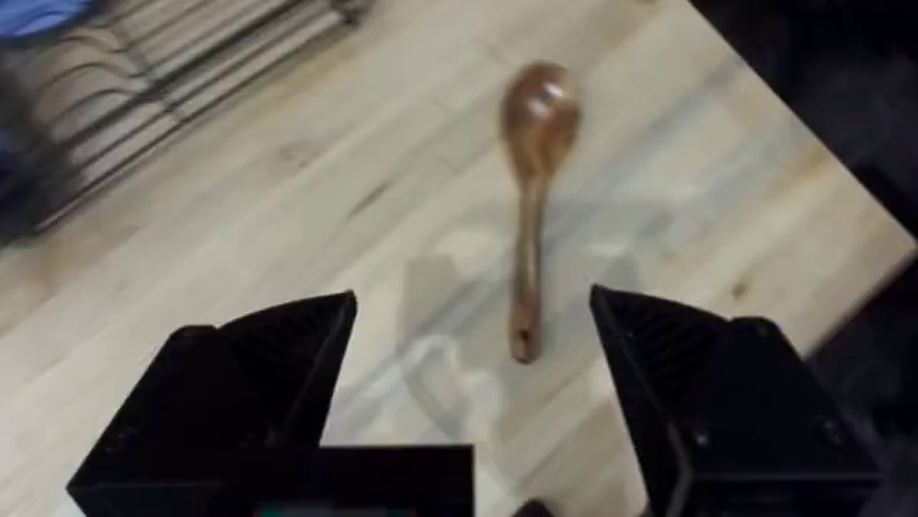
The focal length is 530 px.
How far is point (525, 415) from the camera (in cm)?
43.1
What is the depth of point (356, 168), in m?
0.45
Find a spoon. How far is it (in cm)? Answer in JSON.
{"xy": [540, 117], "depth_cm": 43.1}
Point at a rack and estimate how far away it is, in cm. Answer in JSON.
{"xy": [109, 85], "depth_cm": 45.6}
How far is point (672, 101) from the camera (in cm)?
47.1
